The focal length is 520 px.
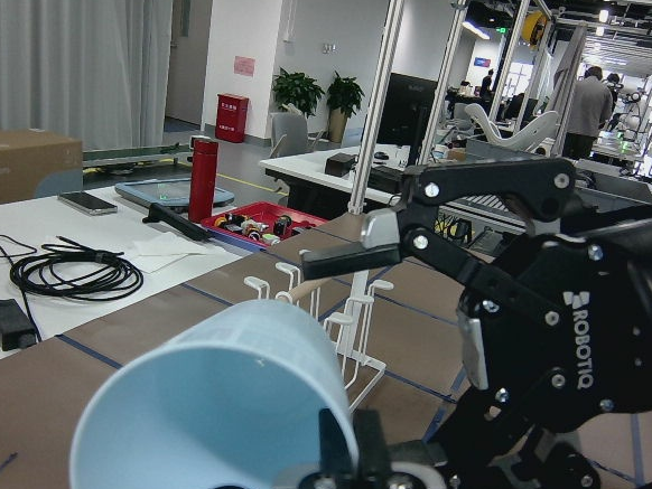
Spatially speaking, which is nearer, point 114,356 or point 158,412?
point 158,412

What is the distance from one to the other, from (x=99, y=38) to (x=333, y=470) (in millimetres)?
4461

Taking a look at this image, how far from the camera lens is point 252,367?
21.0cm

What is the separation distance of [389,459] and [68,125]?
4.366 metres

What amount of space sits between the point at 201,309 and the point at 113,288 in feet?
0.865

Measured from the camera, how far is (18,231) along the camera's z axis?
114.4 centimetres

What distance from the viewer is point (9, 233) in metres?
1.123

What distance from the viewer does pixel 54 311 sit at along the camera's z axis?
874 mm

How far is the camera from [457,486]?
210 millimetres

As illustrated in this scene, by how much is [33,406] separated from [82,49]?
3.935m

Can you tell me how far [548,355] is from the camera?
0.200m

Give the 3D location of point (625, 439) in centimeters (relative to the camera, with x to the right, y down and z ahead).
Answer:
(40.3, 26.3, 69.9)

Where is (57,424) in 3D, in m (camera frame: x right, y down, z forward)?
(-0.281, 0.189, 0.535)

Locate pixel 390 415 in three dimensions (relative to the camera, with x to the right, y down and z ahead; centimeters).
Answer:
(8.2, 21.8, 65.7)

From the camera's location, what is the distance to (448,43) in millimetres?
1810

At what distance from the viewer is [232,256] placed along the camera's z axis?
122.7 cm

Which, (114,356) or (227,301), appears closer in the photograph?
(114,356)

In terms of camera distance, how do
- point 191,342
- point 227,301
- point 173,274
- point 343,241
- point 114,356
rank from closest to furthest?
point 191,342 < point 114,356 < point 227,301 < point 173,274 < point 343,241

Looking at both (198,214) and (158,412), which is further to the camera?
(198,214)

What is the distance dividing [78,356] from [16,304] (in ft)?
0.825

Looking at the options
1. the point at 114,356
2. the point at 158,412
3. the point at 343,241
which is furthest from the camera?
the point at 343,241

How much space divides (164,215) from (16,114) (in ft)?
9.537

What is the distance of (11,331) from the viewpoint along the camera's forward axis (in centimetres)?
74.8
